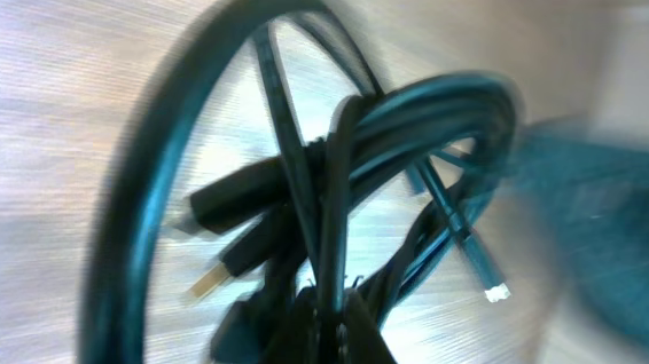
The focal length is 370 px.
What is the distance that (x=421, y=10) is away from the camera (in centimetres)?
31.0

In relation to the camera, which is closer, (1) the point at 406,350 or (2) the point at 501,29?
(2) the point at 501,29

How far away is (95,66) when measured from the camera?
18.8 cm

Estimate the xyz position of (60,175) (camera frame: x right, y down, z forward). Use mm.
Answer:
(-134, -3, 190)

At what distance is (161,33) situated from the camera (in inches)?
7.96

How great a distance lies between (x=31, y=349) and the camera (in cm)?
20.0

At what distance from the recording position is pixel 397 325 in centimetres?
38.8

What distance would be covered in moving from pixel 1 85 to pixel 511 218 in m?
0.515

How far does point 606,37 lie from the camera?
1.775ft

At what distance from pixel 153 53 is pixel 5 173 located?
0.300 feet

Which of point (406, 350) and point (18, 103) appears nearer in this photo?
point (18, 103)

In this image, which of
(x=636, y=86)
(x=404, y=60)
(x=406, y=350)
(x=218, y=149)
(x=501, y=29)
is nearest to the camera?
(x=218, y=149)

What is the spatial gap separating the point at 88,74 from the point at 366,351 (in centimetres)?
19.6

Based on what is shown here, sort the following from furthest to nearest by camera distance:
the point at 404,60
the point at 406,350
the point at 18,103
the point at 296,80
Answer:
the point at 406,350 > the point at 404,60 > the point at 296,80 > the point at 18,103

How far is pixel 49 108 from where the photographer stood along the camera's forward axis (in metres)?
0.182

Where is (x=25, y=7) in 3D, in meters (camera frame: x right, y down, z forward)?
(-0.135, -0.079, 0.168)

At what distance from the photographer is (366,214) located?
0.324 metres

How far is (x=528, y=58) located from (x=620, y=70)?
0.321 meters

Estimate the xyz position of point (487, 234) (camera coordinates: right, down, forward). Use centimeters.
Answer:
(20.3, 6.5, 45.7)

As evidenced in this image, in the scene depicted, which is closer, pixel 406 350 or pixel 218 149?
pixel 218 149

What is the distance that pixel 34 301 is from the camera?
0.643 feet

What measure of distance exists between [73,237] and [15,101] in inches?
2.87
